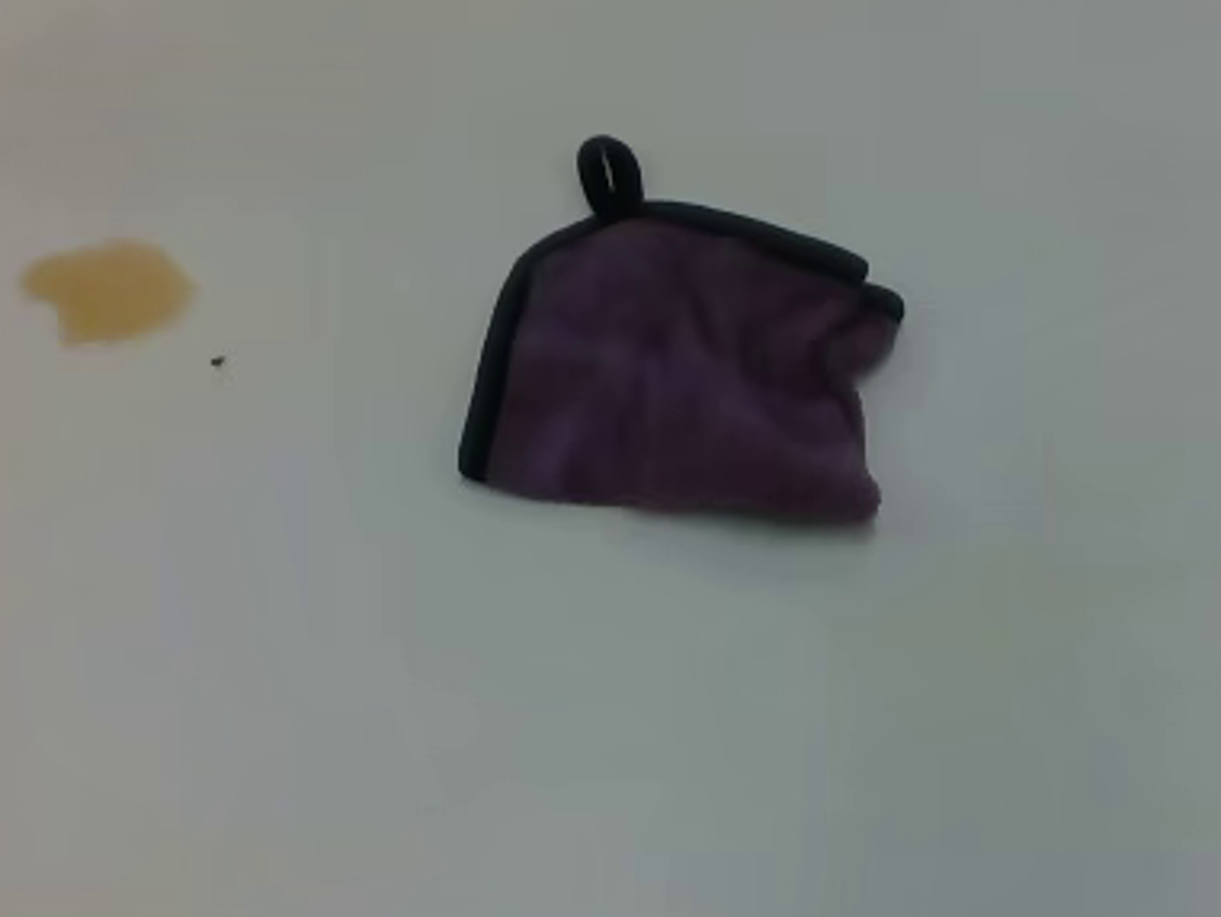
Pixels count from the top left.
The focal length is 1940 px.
Would the stain be left of centre in a horizontally flipped copy of this image?
Answer:
no
Sliding the stain straight sideways out of the frame, which way is the shorter trip, left or right?
Answer:
left
Could the robot's hand less easily wrap fully around the rag than around the stain?
Answer:
yes
Is the statement that the stain outsizes the rag in real life untrue?
Answer:
yes
